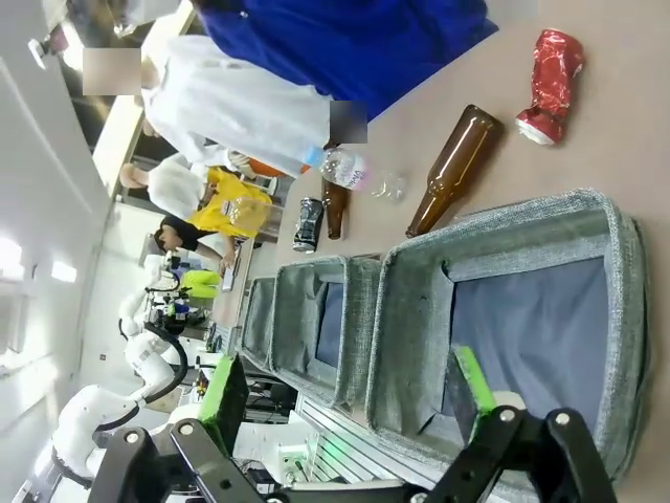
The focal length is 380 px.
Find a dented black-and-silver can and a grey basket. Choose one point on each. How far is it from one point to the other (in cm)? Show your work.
Dented black-and-silver can: pixel (308, 224), depth ~ 91.0 cm
Grey basket: pixel (619, 271), depth ~ 18.8 cm
Offset across the image ~ 25.8 cm
Depth offset = 91.0 - 18.8 = 72.2 cm
Total distance = sqrt(offset across the image**2 + depth offset**2) = sqrt(25.8**2 + 72.2**2) = 76.7 cm
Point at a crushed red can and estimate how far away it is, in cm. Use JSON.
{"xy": [549, 68], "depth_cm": 31.5}
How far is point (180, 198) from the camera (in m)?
2.438
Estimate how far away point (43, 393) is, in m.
3.042
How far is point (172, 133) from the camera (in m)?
1.311
